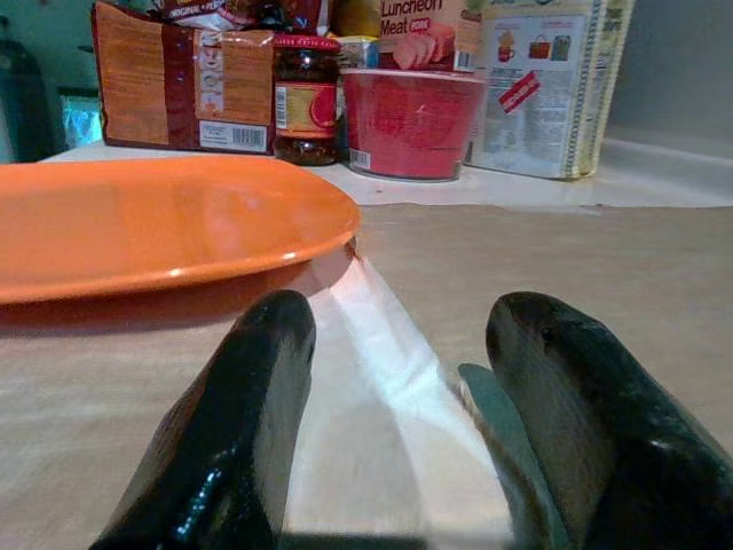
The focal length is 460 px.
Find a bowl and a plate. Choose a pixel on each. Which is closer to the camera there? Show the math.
Bowl: at (410, 119), depth ≈ 36.0 cm
Plate: at (276, 201), depth ≈ 25.1 cm
Depths: 25.1 < 36.0
Answer: plate
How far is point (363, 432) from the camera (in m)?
0.098
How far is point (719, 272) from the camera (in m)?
0.213
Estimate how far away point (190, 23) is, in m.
0.407
